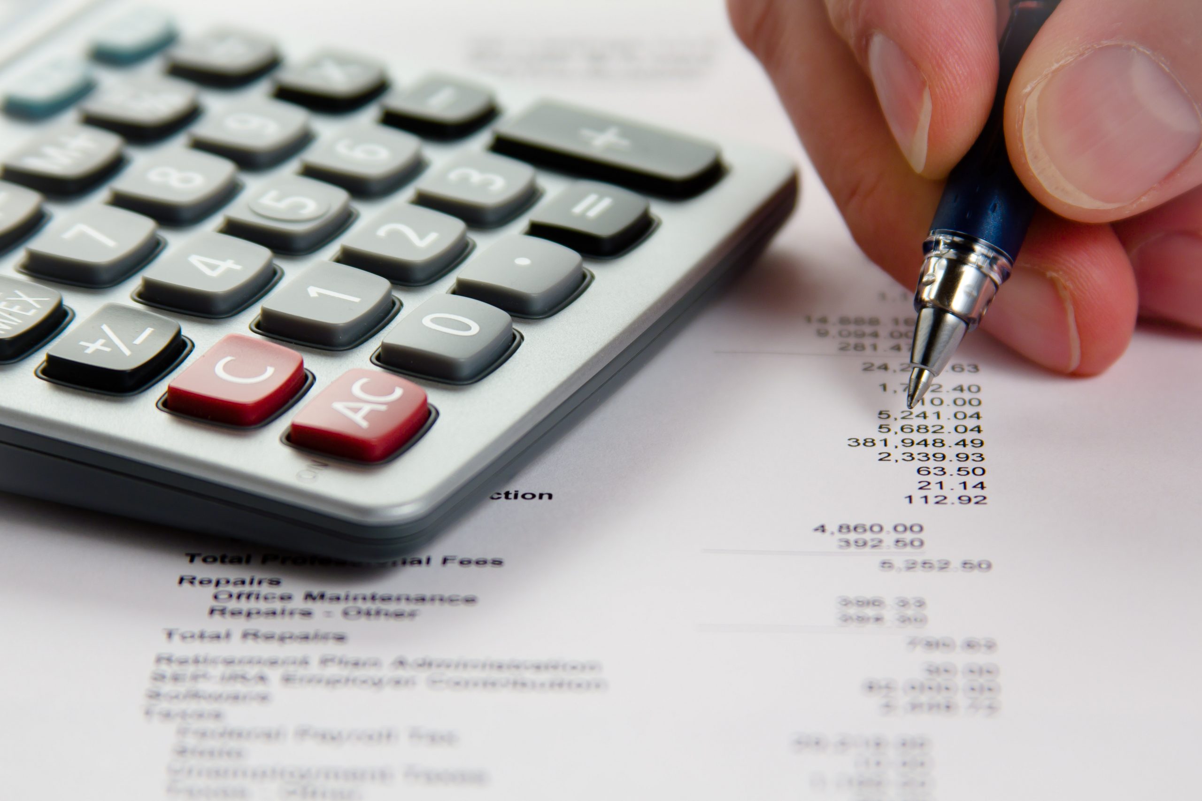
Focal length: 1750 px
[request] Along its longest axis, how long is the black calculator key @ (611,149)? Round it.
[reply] 0.03 metres.
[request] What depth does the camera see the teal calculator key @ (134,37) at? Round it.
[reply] 0.24 metres.
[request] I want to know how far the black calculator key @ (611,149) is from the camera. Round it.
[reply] 0.21 metres.
